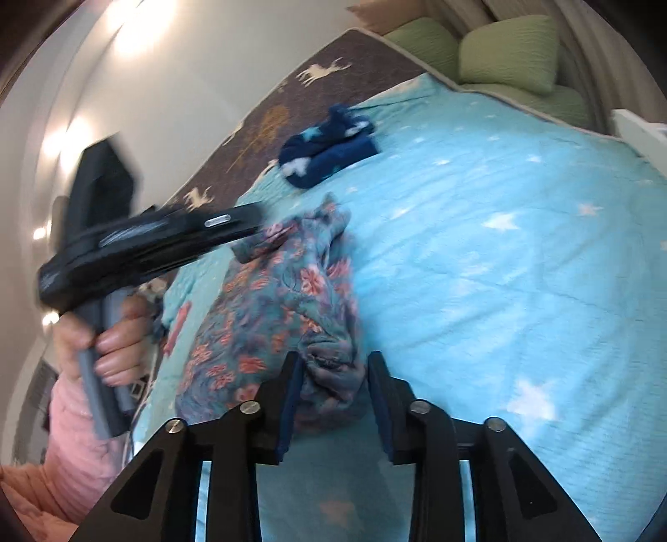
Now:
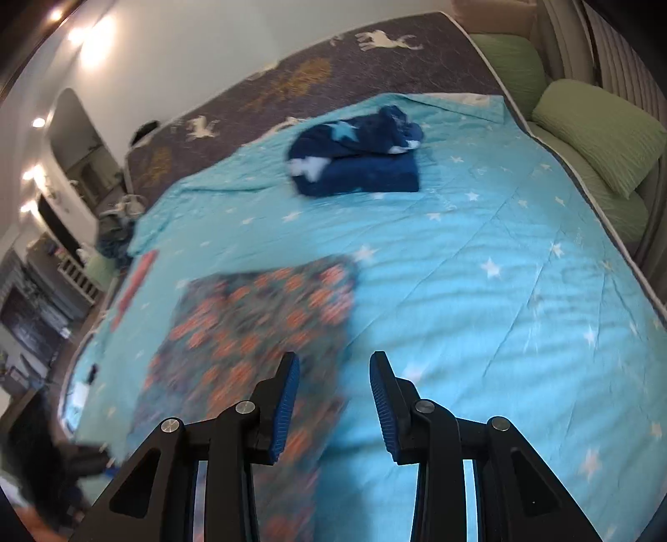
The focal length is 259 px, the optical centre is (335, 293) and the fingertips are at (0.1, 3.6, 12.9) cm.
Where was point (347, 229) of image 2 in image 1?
[337, 187]
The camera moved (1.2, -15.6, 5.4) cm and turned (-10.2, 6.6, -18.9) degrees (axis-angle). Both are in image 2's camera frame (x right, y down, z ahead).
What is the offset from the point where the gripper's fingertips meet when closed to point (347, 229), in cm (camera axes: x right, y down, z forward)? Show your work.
Match in image 1: (337, 187)
Lens distortion: too large to triangulate
Estimated depth: about 30.2 cm
Right of the camera: about 1.4 cm
Down from the camera: about -7.7 cm
From the fingertips = (right, down, depth) - fingertips = (1.4, -7.7, 30.2) - (0.1, 3.6, 12.9) = (1.3, -11.3, 17.3) cm
Is that point where the fingertips would close? no
